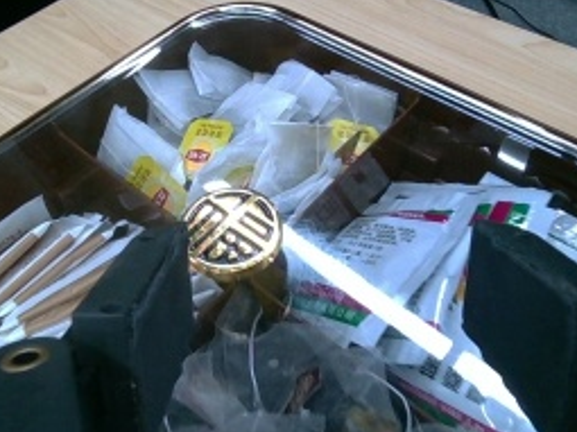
distance camera the gold knob at pixel (234,231)
=> In camera coordinates, the gold knob at pixel (234,231) has a depth of 15.4 centimeters.
Please estimate how far the gold knob at pixel (234,231) lies from the spot at (35,141).
=> The gold knob at pixel (234,231) and the spot at (35,141) sit about 12.6 centimeters from each other.
Estimate depth: the sachet at pixel (397,245).
=> In this image, the depth of the sachet at pixel (397,245) is roughly 19.7 centimeters.
